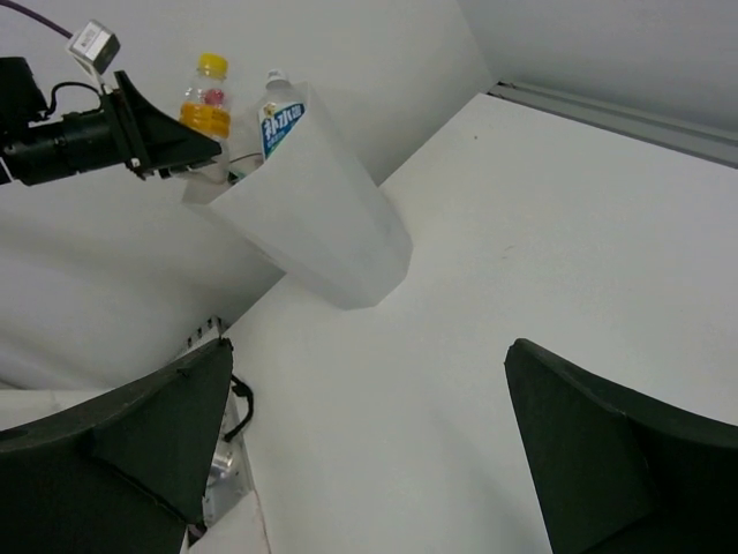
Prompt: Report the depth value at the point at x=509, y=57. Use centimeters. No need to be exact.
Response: 85

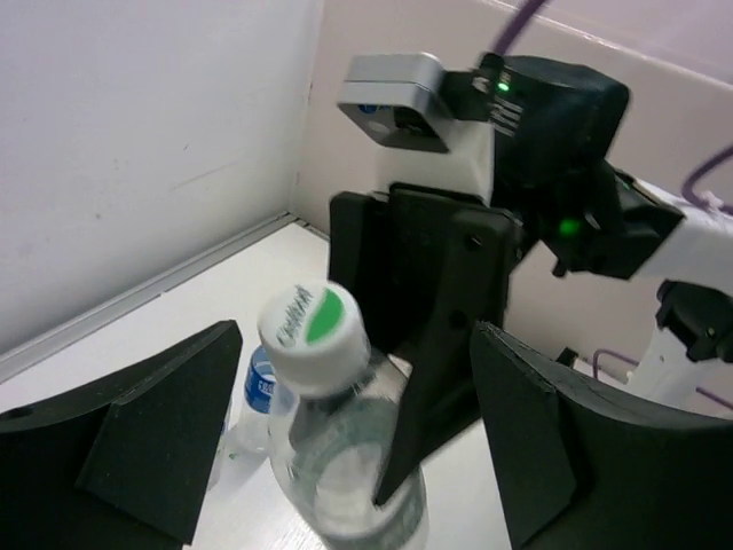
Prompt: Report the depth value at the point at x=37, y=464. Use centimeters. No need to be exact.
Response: 6

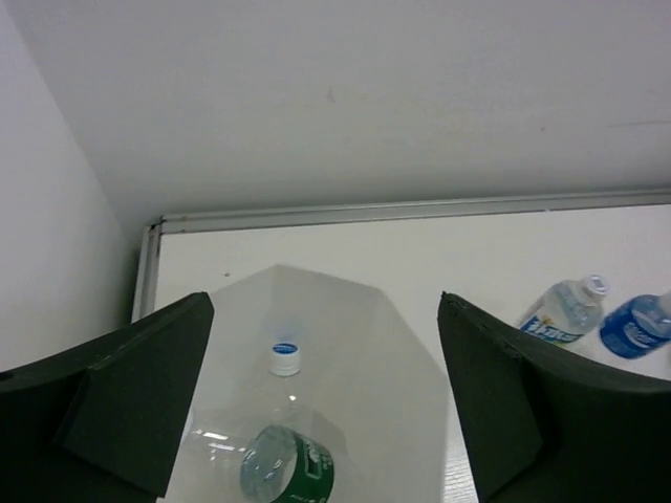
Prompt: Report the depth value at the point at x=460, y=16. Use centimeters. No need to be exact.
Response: 56

